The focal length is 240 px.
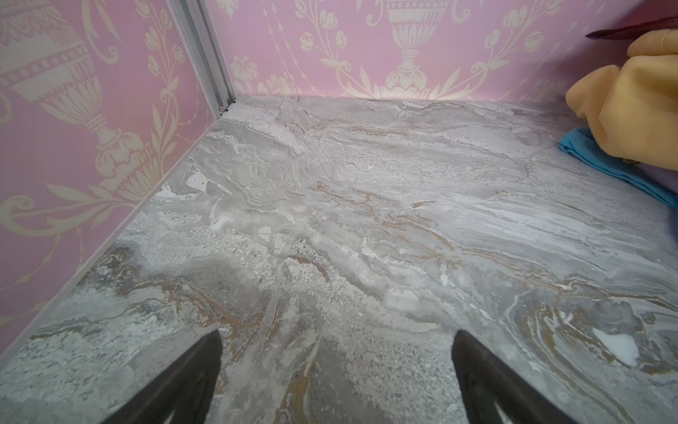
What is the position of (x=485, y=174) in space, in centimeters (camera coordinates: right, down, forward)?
(15.6, -3.3, 25.0)

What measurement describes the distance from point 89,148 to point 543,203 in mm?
457

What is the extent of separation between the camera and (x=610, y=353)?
0.466ft

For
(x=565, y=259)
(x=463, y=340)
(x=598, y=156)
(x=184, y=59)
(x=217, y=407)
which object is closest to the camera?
(x=463, y=340)

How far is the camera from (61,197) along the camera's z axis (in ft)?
0.75

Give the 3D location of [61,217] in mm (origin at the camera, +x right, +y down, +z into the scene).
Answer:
(-268, 8, 230)

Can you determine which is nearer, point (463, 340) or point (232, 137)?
point (463, 340)

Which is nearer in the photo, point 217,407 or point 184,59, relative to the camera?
point 217,407

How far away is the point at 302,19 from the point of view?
35.2 centimetres

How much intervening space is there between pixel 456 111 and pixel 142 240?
1.300 feet

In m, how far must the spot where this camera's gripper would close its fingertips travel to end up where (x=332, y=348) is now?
0.06

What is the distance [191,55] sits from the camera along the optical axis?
0.37m

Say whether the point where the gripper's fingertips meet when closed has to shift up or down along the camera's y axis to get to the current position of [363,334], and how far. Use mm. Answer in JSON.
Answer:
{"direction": "down", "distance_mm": 25}

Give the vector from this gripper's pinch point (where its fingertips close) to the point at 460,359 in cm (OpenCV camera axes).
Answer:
(4.7, 0.2, -0.5)

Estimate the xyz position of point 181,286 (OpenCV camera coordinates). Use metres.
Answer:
(-0.118, 0.055, 0.180)

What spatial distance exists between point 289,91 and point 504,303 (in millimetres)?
422

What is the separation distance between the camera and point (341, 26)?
1.151 feet

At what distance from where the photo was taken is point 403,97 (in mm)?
404

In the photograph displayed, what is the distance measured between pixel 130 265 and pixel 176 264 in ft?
0.13

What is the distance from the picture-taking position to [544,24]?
0.31 meters

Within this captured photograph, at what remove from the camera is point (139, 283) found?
18.3 cm

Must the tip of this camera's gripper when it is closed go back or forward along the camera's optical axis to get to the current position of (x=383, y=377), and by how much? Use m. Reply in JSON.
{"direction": "forward", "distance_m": 0.044}

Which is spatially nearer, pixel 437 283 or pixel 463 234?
pixel 437 283

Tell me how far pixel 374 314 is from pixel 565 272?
14.6cm

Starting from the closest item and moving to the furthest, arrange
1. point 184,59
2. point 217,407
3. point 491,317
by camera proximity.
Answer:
point 217,407 < point 491,317 < point 184,59

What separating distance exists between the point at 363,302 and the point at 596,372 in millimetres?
137

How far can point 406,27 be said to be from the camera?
33.9cm
